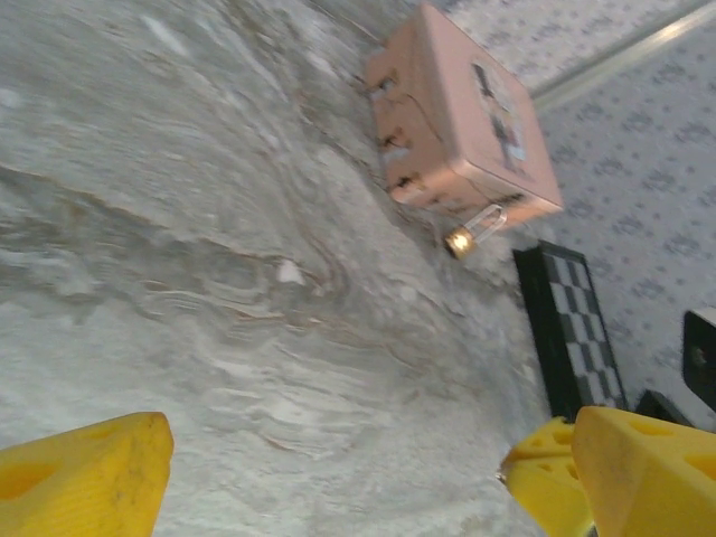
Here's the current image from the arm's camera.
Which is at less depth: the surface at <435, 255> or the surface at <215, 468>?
surface at <215, 468>

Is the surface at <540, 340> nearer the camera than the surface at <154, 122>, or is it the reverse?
surface at <154, 122>

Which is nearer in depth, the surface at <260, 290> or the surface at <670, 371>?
surface at <260, 290>

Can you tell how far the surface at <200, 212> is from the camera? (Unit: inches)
10.7

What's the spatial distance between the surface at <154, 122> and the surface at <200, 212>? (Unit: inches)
2.4

